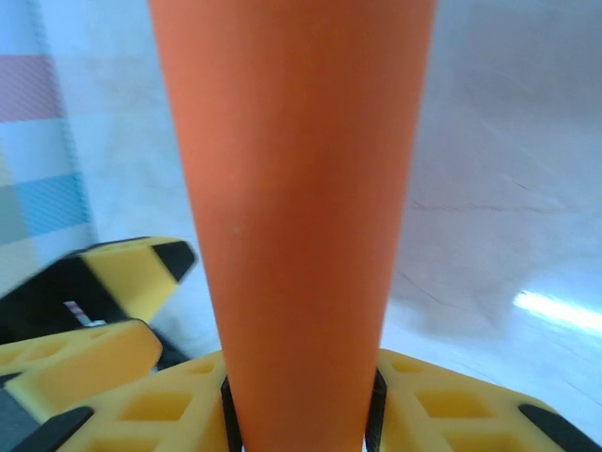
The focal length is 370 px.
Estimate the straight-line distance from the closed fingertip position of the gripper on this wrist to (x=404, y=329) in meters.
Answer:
0.134

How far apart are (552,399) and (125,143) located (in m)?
0.419

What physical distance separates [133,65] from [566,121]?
13.35 inches

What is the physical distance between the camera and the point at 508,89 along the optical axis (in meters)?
0.140

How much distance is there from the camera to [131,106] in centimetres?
36.5

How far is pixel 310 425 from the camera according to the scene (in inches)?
2.73

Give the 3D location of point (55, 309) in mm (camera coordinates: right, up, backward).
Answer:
(-134, -45, -203)

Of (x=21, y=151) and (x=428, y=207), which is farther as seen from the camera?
(x=21, y=151)

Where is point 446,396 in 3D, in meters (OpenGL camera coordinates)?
(0.028, -0.032, -0.069)

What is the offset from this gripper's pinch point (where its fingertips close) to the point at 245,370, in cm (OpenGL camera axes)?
(-1.0, 1.0, 2.8)

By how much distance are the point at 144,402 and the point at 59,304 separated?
0.175 meters

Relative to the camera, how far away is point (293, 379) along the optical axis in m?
0.063

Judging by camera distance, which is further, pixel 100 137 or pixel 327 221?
pixel 100 137

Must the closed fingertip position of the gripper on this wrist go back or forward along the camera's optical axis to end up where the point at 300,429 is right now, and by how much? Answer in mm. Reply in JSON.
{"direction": "back", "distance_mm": 23}

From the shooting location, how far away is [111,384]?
4.43 inches

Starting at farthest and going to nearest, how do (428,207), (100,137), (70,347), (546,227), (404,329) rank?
(100,137) > (404,329) > (428,207) > (546,227) > (70,347)

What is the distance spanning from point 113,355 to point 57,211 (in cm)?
56.5

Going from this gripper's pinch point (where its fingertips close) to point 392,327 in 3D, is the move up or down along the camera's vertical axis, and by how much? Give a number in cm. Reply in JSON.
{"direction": "down", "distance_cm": 2.3}

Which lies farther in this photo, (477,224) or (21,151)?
(21,151)

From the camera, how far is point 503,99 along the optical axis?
0.466ft

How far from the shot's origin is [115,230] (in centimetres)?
51.2

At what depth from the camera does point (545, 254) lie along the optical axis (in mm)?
148

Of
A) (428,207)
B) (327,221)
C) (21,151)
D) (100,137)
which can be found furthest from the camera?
(21,151)

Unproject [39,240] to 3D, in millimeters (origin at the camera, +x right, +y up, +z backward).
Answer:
(-401, -21, -570)

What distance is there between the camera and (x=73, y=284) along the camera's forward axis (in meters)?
0.217

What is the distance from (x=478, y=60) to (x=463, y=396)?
130mm
